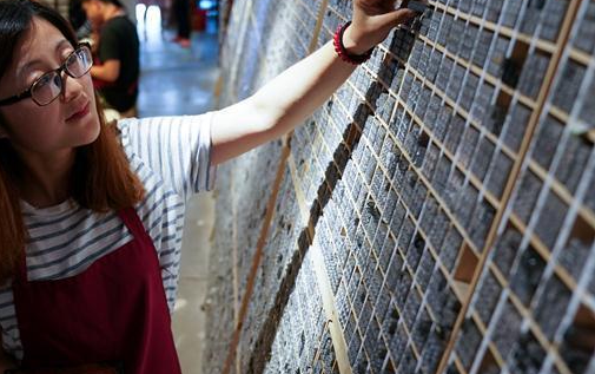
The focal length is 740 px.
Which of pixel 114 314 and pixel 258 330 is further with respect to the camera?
pixel 258 330

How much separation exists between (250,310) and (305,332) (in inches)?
32.1

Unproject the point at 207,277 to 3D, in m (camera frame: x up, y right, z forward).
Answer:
(-0.58, -0.57, 4.65)

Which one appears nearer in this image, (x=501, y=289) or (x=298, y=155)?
(x=501, y=289)

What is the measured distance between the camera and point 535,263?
0.66 m

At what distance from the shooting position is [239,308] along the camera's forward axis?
243 centimetres

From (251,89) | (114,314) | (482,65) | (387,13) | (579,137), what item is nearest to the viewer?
(579,137)

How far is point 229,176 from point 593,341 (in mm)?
3709

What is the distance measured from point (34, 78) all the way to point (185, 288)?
3291 mm

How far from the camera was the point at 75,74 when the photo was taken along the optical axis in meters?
1.49

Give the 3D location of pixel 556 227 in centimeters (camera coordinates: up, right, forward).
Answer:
(-3, 22, 64)

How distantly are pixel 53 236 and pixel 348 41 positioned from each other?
0.74 m

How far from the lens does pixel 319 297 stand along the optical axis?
4.56 feet

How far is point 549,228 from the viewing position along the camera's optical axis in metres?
0.65

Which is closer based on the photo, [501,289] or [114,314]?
[501,289]

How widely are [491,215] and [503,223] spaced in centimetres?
3

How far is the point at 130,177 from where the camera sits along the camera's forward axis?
1607mm

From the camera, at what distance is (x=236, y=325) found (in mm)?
2409

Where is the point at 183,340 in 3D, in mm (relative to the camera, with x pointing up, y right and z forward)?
(-841, -628, 4014)

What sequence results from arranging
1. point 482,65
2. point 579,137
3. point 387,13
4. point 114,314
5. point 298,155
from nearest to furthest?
point 579,137 → point 482,65 → point 387,13 → point 114,314 → point 298,155

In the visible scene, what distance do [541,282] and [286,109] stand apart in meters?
1.04

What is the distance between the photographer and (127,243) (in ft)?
5.32

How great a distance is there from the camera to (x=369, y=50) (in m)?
1.39
